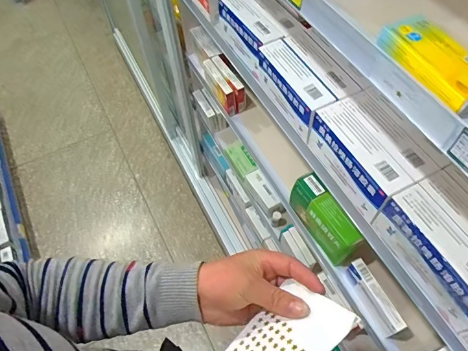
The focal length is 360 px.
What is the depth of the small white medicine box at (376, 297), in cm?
62.8
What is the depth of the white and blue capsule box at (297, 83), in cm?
57.6
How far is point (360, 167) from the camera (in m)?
0.474
